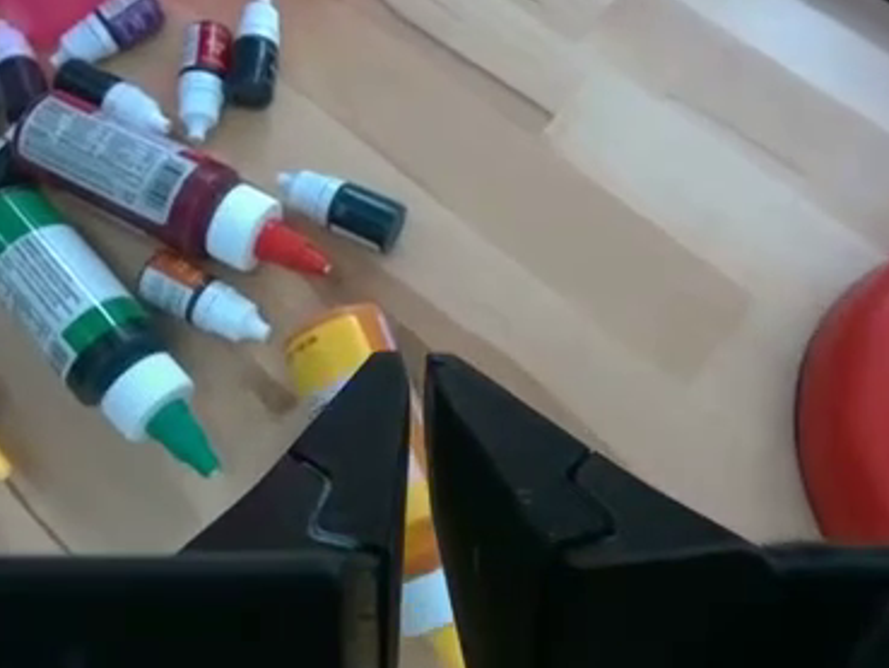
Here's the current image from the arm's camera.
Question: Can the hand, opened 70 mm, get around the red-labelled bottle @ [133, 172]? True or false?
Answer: true

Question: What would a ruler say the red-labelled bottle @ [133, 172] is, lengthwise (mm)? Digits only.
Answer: 122

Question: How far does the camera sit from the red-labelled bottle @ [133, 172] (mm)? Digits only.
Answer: 270

